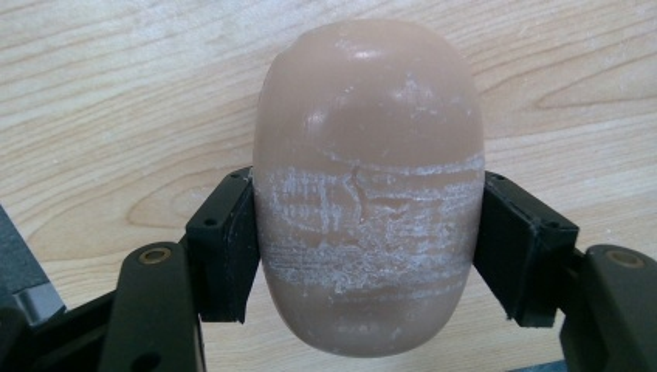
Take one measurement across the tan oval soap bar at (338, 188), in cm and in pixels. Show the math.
True size ≈ 4.9 cm
Endpoints: (254, 188), (482, 188)
Apparent size = 482 - 254 = 228 px
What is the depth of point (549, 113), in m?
0.12
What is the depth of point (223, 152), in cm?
12.9
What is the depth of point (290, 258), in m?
0.07
